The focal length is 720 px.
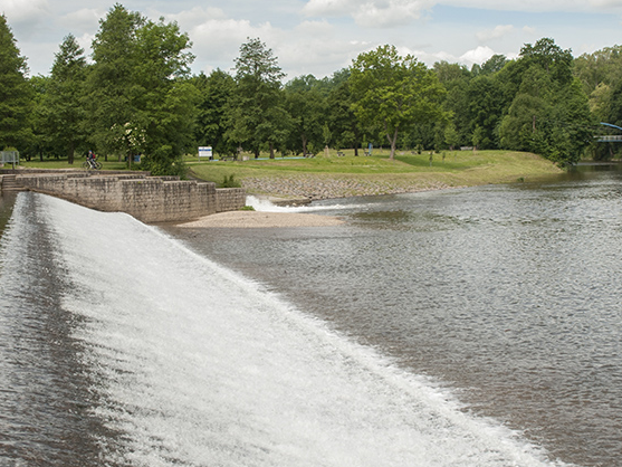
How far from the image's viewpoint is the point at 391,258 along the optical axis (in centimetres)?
2163

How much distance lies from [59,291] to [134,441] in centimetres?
545

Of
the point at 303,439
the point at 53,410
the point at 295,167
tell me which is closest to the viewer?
the point at 53,410

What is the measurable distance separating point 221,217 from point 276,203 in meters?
9.33

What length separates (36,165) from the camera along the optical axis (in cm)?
5931

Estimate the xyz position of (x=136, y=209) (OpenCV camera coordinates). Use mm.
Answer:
(-8130, -1121, 33607)

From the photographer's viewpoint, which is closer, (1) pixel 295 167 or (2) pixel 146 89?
(2) pixel 146 89

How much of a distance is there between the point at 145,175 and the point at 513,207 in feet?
68.7

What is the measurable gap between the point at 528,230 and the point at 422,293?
43.5 feet

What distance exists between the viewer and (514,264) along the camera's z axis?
2024cm

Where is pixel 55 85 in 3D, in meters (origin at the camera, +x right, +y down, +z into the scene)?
(-23.32, -13.49, 65.87)

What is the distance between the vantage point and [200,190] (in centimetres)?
3658

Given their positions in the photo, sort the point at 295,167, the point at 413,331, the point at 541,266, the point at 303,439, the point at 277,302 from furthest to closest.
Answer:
the point at 295,167 → the point at 541,266 → the point at 277,302 → the point at 413,331 → the point at 303,439

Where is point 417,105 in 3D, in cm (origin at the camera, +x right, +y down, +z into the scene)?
(1126, -1356, 7598)

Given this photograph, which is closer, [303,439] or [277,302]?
[303,439]

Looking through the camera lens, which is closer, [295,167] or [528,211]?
[528,211]

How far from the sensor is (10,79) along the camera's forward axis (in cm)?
5765

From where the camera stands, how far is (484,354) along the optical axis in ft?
38.0

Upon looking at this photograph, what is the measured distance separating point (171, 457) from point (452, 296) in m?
10.9

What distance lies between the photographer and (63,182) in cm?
3411

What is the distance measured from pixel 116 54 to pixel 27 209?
28277 millimetres

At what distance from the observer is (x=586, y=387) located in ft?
33.1

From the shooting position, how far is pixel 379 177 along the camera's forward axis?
59847 mm
